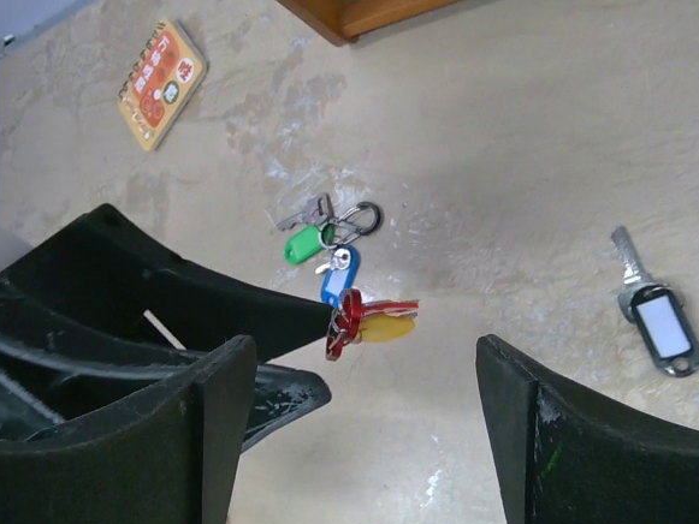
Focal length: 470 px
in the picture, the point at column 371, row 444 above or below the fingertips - below
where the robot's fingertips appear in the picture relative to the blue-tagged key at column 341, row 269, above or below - below
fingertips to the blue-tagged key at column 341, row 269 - 19.9 cm
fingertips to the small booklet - 41.8 cm
